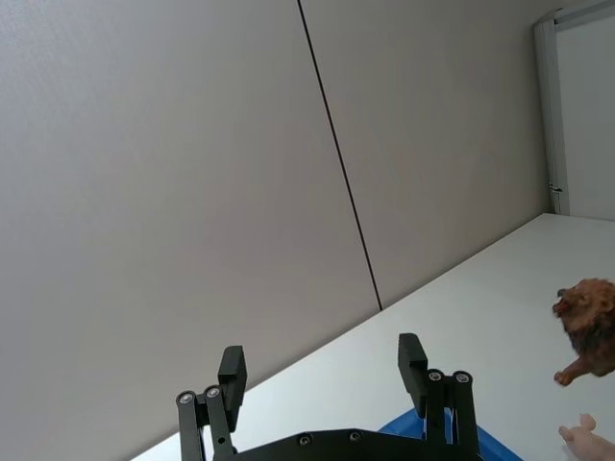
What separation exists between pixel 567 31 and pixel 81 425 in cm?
90.1

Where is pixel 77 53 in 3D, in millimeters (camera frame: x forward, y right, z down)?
(383, -237, -176)

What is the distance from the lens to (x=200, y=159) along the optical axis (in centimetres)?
45.4

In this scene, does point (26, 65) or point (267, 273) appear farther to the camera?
point (267, 273)

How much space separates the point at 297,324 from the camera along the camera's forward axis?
1.804 feet

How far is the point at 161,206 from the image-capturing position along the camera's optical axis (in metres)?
0.44

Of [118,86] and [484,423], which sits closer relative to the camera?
[484,423]

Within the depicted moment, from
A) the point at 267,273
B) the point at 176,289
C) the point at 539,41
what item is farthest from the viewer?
the point at 539,41

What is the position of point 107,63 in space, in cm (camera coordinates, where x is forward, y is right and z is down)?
(39.6, -21.3, -17.0)

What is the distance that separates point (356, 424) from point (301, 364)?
138 mm

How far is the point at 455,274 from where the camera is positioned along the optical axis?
2.132ft

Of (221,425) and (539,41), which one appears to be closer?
(221,425)

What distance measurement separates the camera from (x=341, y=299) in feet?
1.90

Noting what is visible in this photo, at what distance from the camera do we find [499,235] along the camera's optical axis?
729mm

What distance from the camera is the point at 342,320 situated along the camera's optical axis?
58.6 cm

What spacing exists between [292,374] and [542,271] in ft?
1.36

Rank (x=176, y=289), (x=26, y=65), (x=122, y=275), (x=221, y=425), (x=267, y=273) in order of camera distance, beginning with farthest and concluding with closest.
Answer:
1. (x=267, y=273)
2. (x=176, y=289)
3. (x=122, y=275)
4. (x=26, y=65)
5. (x=221, y=425)

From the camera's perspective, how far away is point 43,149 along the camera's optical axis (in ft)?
1.25

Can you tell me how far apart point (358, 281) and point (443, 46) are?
0.40 m

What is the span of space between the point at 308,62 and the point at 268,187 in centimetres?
17.4

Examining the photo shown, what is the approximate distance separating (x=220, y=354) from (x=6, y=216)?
0.944 feet

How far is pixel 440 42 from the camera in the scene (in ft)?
1.95

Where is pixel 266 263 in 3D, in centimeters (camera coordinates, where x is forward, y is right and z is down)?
(51.3, -5.8, 5.2)
